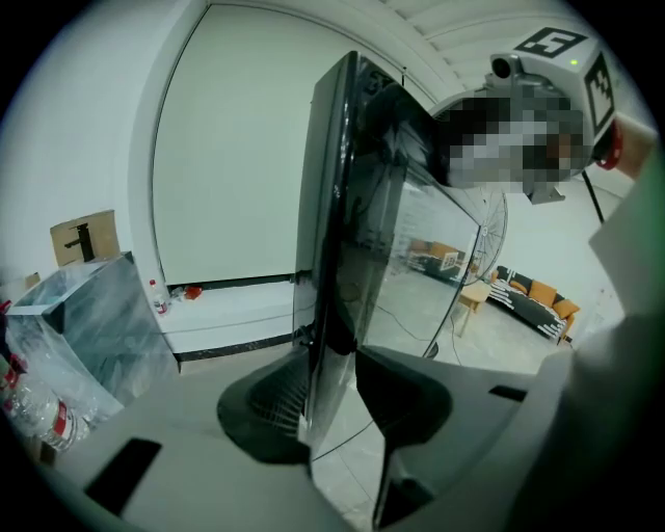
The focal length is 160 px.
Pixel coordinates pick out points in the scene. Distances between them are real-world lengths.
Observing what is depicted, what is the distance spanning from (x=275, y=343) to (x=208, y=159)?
50.37 inches

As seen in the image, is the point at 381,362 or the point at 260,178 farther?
the point at 260,178

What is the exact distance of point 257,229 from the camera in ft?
2.997

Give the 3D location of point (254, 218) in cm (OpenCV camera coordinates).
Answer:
(-46.6, -30.2, 88.0)

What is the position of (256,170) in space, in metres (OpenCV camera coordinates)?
(-0.431, -0.566, 0.776)

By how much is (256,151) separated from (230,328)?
1089 millimetres

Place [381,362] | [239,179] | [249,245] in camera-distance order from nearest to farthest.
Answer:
[381,362] → [239,179] → [249,245]

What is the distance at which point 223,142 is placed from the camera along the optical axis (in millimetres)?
625

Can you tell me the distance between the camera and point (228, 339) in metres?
0.879

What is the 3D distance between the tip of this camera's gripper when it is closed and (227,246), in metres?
1.006

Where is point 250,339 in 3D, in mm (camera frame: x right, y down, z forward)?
(-551, 494, 967)

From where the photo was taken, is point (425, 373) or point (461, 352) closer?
point (425, 373)

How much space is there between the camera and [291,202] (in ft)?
3.115

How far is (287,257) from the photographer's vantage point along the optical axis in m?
1.082

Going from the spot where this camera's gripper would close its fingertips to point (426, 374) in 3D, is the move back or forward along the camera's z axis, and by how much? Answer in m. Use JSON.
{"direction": "back", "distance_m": 0.059}

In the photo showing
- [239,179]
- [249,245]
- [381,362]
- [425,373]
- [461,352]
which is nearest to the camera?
[425,373]

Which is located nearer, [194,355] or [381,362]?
[381,362]

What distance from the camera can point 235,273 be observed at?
94.4cm

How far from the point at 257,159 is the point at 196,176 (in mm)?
353

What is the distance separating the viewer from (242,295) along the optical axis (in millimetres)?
1002

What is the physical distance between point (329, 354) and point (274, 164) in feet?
3.411

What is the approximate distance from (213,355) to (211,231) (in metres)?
0.842

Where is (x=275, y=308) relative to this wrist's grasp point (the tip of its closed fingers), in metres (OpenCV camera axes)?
(-0.370, 0.213, 0.885)

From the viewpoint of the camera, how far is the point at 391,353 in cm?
8.0

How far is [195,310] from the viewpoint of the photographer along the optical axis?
784 millimetres

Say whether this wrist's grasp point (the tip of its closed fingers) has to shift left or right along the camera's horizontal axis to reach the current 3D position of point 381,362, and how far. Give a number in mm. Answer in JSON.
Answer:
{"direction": "right", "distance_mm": 19}

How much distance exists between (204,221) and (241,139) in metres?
0.515
